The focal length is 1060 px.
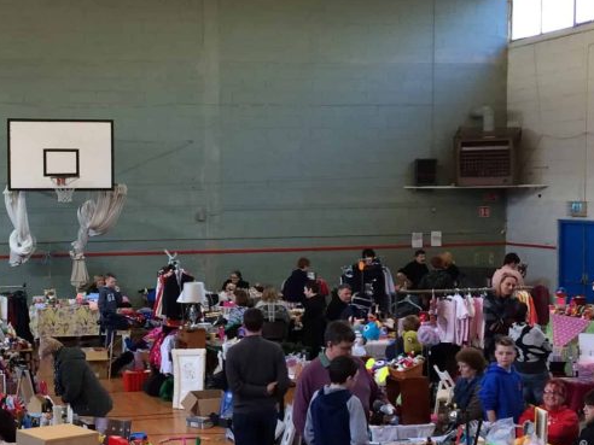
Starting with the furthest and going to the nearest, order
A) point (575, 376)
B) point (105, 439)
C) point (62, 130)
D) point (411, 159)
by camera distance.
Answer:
point (411, 159), point (62, 130), point (575, 376), point (105, 439)

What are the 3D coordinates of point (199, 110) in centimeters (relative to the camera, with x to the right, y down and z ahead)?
(-158, -181, 1709)

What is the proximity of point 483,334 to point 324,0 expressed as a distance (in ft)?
23.8

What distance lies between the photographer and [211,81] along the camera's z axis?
17.2m

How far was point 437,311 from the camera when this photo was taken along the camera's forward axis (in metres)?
13.1

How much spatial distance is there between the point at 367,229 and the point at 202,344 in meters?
6.64

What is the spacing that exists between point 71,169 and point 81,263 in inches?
55.0

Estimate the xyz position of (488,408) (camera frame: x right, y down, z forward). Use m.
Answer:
(1.28, 1.26, 7.26)

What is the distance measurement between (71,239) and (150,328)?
9.56ft

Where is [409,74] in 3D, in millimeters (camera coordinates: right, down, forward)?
(1874, -2497, 18356)

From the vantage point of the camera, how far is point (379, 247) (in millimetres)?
18247

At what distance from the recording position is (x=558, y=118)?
1763cm

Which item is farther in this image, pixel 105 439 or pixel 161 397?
pixel 161 397

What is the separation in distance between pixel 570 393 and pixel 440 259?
743 cm

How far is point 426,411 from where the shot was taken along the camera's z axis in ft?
30.5

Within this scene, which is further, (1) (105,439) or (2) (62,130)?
(2) (62,130)

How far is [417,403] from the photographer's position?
9236 mm

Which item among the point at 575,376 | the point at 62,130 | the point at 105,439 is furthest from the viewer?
the point at 62,130

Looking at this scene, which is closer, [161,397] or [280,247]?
[161,397]

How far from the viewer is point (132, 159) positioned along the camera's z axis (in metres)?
16.7

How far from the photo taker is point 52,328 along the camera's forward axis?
13.7 meters

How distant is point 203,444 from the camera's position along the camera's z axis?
33.0 ft

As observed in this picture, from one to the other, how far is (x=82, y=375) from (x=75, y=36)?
1014 cm
